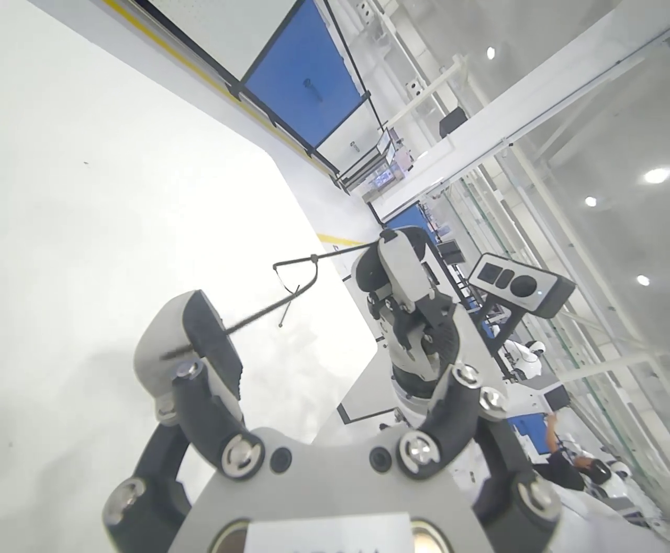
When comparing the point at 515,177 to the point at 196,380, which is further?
the point at 515,177

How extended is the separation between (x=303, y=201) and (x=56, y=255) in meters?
1.88

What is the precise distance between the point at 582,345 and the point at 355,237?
12.358ft

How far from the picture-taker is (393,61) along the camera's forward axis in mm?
3948

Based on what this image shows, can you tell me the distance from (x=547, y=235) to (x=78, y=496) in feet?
14.98

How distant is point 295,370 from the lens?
30.5cm

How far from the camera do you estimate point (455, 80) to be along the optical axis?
11.398 ft

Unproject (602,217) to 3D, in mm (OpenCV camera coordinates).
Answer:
(3313, -825, 2844)

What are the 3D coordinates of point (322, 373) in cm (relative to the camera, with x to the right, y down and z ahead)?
(-1.1, 13.1, 34.0)

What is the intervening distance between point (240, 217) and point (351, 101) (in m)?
2.57

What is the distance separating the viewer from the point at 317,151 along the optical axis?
8.647ft

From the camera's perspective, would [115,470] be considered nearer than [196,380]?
No

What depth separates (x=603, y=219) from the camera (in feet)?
9.33

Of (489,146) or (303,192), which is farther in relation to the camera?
(489,146)

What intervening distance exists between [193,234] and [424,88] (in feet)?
16.30

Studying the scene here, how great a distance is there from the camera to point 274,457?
0.199 feet

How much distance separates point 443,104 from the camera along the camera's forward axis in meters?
3.72

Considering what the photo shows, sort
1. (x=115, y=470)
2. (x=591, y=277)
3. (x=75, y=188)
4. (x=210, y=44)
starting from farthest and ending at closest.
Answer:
(x=591, y=277) → (x=210, y=44) → (x=75, y=188) → (x=115, y=470)

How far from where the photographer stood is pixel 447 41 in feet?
12.04

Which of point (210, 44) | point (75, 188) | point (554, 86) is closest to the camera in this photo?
point (75, 188)

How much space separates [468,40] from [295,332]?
5228mm

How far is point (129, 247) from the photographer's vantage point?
0.21 metres

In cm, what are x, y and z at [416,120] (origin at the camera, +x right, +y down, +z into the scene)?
(142.9, -272.0, 387.1)
